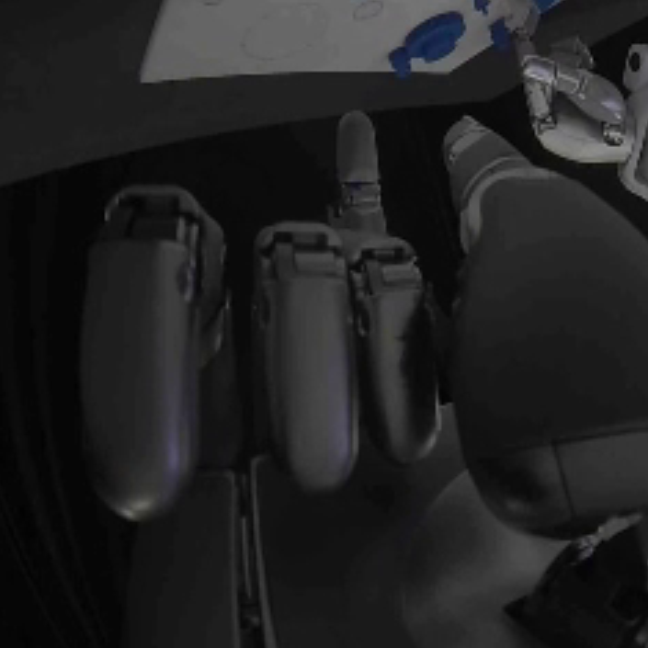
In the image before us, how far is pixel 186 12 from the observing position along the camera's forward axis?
0.18 m

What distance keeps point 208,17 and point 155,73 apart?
59mm

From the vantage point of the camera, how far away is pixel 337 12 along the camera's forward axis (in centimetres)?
23.1

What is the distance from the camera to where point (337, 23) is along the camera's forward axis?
0.25 metres

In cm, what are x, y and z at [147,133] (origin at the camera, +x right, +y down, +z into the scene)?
(-17.7, -13.1, 32.7)

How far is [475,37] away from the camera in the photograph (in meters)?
0.35

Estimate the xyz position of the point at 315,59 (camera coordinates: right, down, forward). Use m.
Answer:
(-0.016, -0.185, 0.299)

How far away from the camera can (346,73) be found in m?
0.37

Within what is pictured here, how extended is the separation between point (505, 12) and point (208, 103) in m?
0.32

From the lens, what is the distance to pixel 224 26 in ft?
0.68

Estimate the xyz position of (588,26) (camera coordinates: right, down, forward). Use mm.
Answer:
(420, -378, 407)

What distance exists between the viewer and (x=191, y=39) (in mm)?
209

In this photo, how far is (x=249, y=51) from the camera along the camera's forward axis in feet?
0.82

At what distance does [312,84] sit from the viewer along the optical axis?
369 mm
